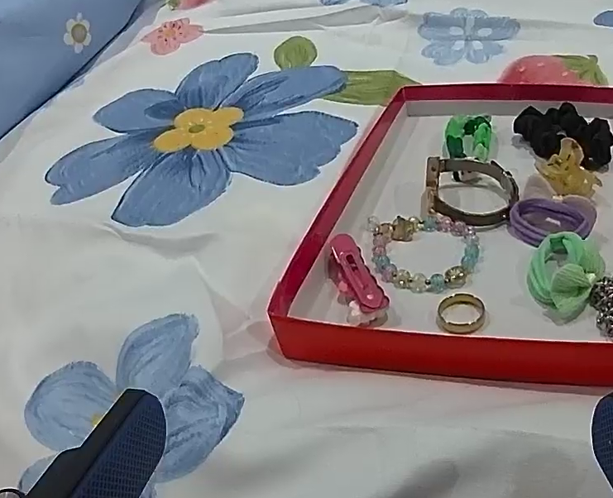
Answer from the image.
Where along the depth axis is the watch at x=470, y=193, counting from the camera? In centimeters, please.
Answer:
Somewhere near 31.6 cm.
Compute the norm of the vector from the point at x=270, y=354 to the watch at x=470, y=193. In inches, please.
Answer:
That's roughly 6.7 in.
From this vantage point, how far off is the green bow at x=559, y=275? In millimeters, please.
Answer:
Looks like 219 mm.
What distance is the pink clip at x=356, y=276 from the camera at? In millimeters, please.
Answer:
262 mm or so.
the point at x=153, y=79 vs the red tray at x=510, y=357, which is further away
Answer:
the point at x=153, y=79
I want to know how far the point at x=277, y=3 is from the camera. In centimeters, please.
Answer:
The camera is 59.9 cm from the point at x=277, y=3.
